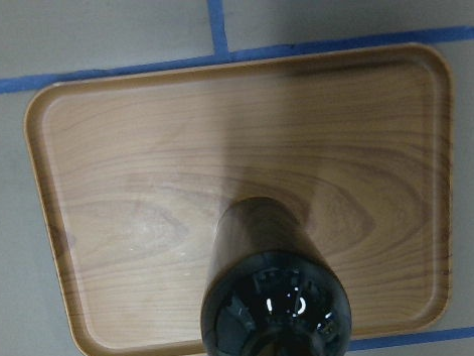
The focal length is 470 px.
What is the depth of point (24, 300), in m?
0.379
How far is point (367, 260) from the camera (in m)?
0.378
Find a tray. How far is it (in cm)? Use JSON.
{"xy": [340, 135], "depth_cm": 34.9}
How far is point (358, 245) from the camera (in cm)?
37.4
